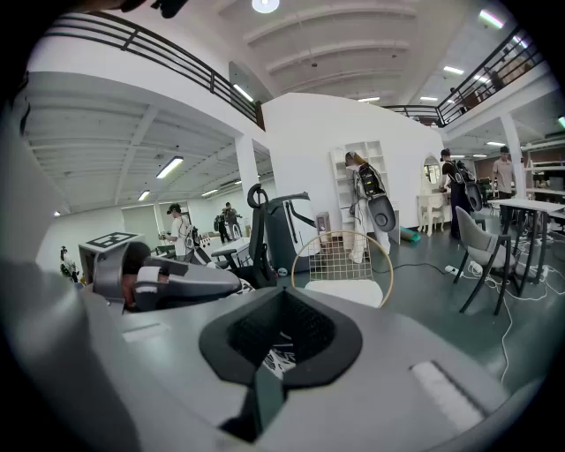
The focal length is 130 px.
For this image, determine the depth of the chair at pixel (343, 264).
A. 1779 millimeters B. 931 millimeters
A. 1779 millimeters
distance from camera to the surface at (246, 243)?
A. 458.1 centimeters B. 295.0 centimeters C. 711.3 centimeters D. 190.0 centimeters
D. 190.0 centimeters
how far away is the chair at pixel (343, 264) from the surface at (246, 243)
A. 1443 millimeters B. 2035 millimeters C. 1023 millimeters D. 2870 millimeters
A. 1443 millimeters
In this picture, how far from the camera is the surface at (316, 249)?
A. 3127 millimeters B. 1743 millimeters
B. 1743 millimeters
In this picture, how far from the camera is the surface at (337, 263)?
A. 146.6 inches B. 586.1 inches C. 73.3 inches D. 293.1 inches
C. 73.3 inches
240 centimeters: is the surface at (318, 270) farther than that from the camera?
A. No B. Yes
A. No
